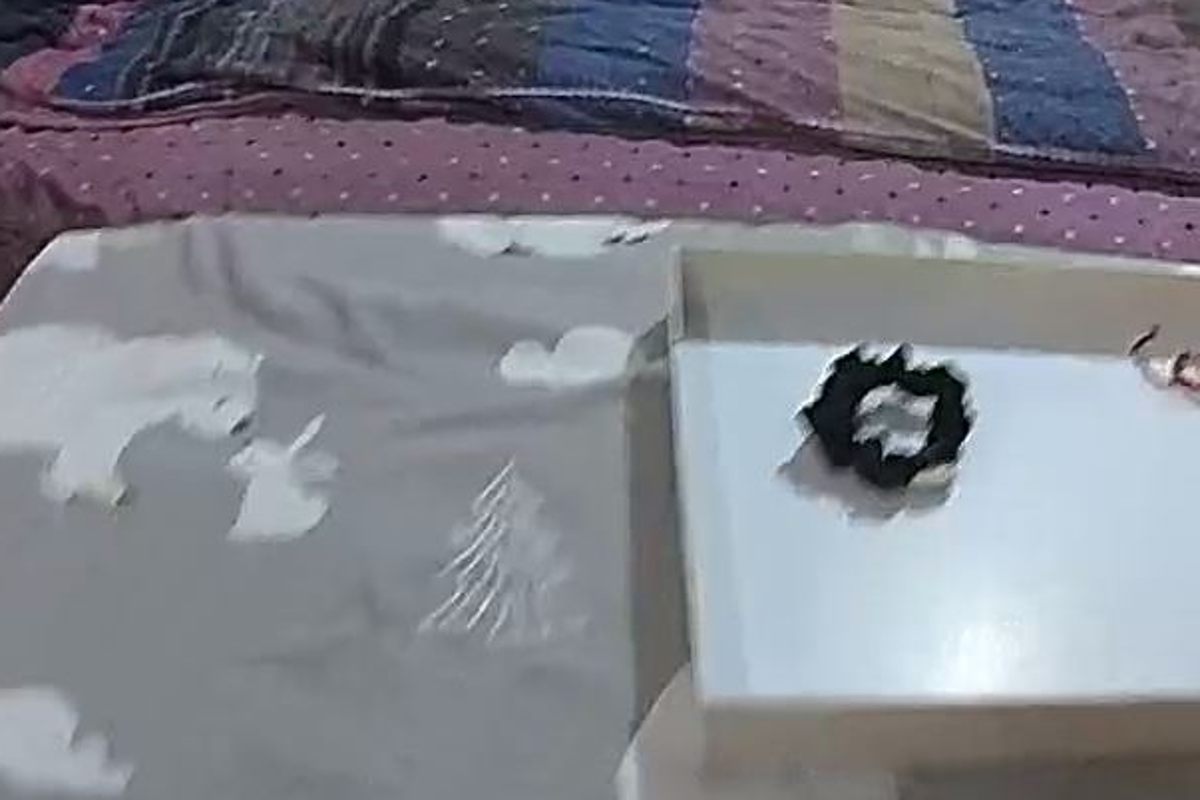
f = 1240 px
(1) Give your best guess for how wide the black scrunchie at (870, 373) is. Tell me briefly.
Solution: About 2.3 in, judging by the image.
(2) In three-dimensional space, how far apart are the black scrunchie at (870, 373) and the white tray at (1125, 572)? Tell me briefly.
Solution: They're about 4.9 in apart.
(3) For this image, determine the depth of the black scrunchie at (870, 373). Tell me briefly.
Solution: Maybe 18.6 in.
